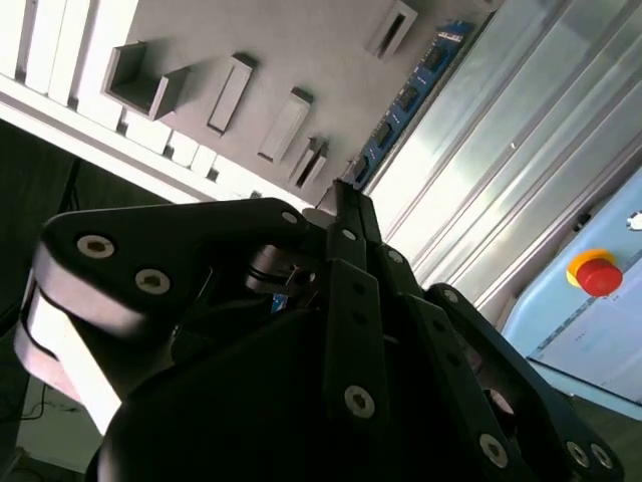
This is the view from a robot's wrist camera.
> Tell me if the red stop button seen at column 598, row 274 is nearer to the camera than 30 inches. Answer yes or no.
yes
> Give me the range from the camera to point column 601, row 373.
Depth: 38.7 centimeters.
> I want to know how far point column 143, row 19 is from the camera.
It's roughly 27.0 centimeters from the lens.
